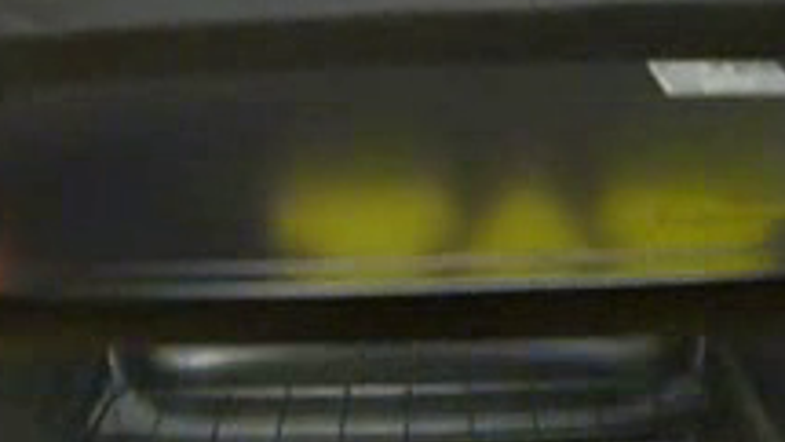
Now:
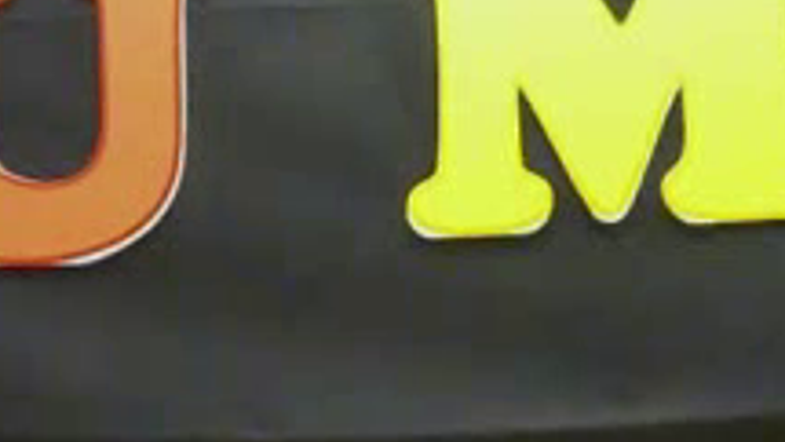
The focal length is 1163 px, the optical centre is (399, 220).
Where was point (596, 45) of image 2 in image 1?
out of view
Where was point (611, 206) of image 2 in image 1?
out of view
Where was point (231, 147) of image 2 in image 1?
out of view
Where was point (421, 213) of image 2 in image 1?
out of view
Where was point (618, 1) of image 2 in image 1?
out of view
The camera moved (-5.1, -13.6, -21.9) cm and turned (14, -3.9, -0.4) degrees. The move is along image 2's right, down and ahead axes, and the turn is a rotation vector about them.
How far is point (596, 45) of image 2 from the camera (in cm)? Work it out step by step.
Same point in image 1: out of view, so can't triangulate
Depth: about 82.3 cm
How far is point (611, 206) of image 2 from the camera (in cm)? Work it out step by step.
Same point in image 1: out of view, so can't triangulate
Depth: about 82.7 cm
